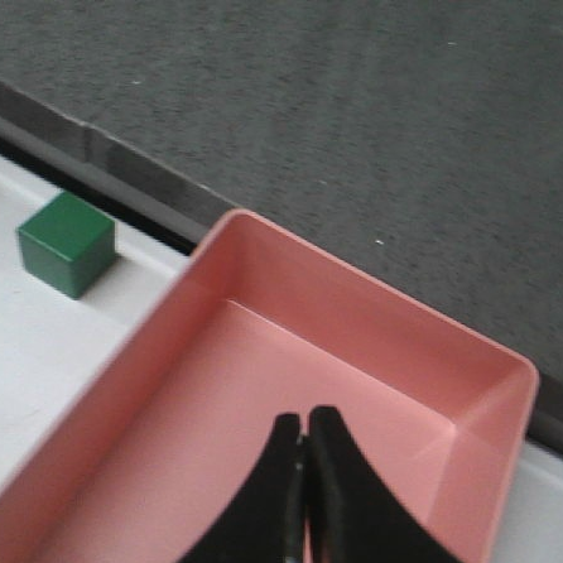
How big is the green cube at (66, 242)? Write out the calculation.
Actual size ≈ 6.3 cm
Edges: (36, 213), (100, 274)
Size in pixels = √((100 − 36)² + (274 − 213)²) = 88 px
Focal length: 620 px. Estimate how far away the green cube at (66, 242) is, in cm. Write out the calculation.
Distance from the camera = focal length × actual size ÷ size in pixels = 620 × 6.3 ÷ 88 = 44.4 cm
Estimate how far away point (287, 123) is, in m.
0.504
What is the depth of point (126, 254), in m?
0.509
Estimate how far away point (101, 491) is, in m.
0.398
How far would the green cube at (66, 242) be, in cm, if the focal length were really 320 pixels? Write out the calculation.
Distance from the camera = focal length × actual size ÷ size in pixels = 320 × 6.3 ÷ 88 = 22.9 cm
